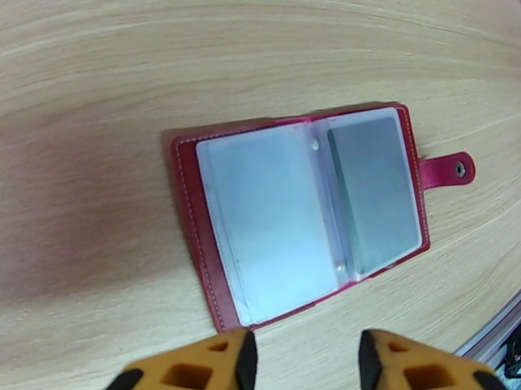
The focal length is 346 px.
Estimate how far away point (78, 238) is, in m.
0.13
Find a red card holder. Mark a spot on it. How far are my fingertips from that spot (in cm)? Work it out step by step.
Where the fingertips would meet: pixel (310, 342), depth ~ 9.0 cm
Red card holder: pixel (299, 213), depth ~ 17.9 cm
Forward = object depth - fingertip depth = 17.9 - 9.0 = 8.9 cm
Right of the fingertips ~ -0.4 cm
Down from the fingertips ~ -2.8 cm
Total distance = sqrt(forward**2 + right**2 + down**2) = sqrt(8.9**2 + (-0.4)**2 + (-2.8)**2) = 9.3 cm
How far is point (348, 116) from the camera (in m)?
0.20
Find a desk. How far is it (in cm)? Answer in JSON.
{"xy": [217, 17], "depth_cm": 17.1}
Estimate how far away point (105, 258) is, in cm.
13.8
